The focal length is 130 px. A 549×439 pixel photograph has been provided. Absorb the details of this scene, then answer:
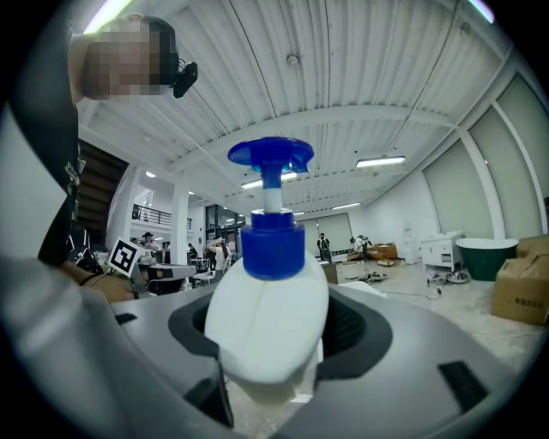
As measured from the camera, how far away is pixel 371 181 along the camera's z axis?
12.146 feet

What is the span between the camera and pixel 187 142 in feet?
5.362

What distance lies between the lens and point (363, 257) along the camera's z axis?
519.1 cm

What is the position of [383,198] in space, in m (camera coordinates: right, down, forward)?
(4.231, -0.879, 4.309)

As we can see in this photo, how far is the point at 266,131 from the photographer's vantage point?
1550mm

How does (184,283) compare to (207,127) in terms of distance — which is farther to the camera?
(207,127)

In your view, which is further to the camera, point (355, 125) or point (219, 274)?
point (219, 274)

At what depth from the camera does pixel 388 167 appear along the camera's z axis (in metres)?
2.756

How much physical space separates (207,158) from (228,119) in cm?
91.5

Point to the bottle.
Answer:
[268,321]

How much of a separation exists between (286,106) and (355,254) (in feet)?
20.294

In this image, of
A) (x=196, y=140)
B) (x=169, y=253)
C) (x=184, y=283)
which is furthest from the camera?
(x=169, y=253)

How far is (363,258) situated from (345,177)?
13.626 ft

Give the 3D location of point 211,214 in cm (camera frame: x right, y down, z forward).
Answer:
(-425.0, -36.4, 784.3)

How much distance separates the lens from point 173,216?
6.858 ft

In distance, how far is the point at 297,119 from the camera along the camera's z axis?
1.460 meters

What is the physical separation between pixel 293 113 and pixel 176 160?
2.177 meters

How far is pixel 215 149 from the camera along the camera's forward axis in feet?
5.622
